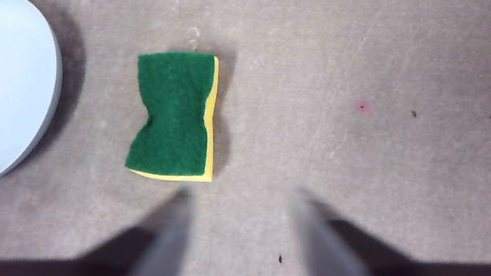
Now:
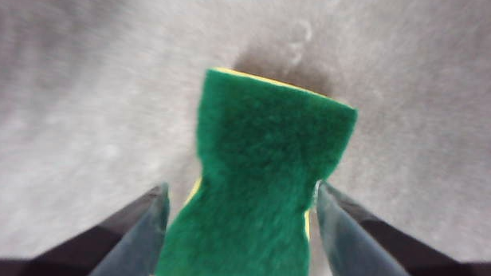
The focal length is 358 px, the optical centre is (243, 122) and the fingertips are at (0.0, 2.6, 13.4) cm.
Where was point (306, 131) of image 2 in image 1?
[190, 71]
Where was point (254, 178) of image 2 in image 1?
[169, 100]
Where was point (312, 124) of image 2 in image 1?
[191, 66]
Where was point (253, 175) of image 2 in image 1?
[168, 99]
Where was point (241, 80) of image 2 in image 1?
[156, 55]
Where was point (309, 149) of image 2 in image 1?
[194, 80]
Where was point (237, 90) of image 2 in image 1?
[154, 60]
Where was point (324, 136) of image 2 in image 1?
[200, 71]
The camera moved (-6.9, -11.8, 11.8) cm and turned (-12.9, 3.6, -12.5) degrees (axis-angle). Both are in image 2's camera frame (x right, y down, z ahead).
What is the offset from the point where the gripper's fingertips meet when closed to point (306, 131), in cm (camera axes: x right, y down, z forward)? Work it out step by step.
In image 1: (190, 71)
Lens distortion: small
Without the rotation = (190, 71) rotated by (12.9, -3.6, 12.5) degrees = (185, -30)
Disparity in y = -30 − 131 = -161 px
Pixels from centre = -30 − 122 = -152 px
Depth = (focal length × move down − pixels from centre × move ahead) / disparity = (358 × (-11.8) − (-152) × 11.8) / (-161) = (-4224.4 − (-1793.6)) / (-161) = -2430.8 / (-161) = 15.1 cm
Right of the camera = (x − centre x) × depth / focal length = (306 − 243) × 15.1 / 358 = 2.7 cm
Down from the camera = (y − centre y) × depth / focal length = (131 − 122) × 15.1 / 358 = 0.4 cm
Offset = (right, down, depth) − fingertips = (2.7, 0.4, 15.1) − (0.0, 2.6, 13.4) = (2.7, -2.2, 1.7) cm
Between the fingers? no
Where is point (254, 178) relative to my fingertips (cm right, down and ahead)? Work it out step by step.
In image 1: (169, 100)
Lens distortion: small
Without the rotation = (169, 100) rotated by (12.9, -3.6, 12.5) degrees = (157, -3)
Disparity in y = -3 − 178 = -181 px
Pixels from centre = -3 − 122 = -125 px
Depth = (focal length × move down − pixels from centre × move ahead) / disparity = (358 × (-11.8) − (-125) × 11.8) / (-181) = (-4224.4 − (-1475)) / (-181) = -2749.4 / (-181) = 15.2 cm
Right of the camera = (x − centre x) × depth / focal length = (254 − 243) × 15.2 / 358 = 0.5 cm
Down from the camera = (y − centre y) × depth / focal length = (178 − 122) × 15.2 / 358 = 2.4 cm
Offset = (right, down, depth) − fingertips = (0.5, 2.4, 15.2) − (0.0, 2.6, 13.4) = (0.5, -0.2, 1.8) cm
Between the fingers? no
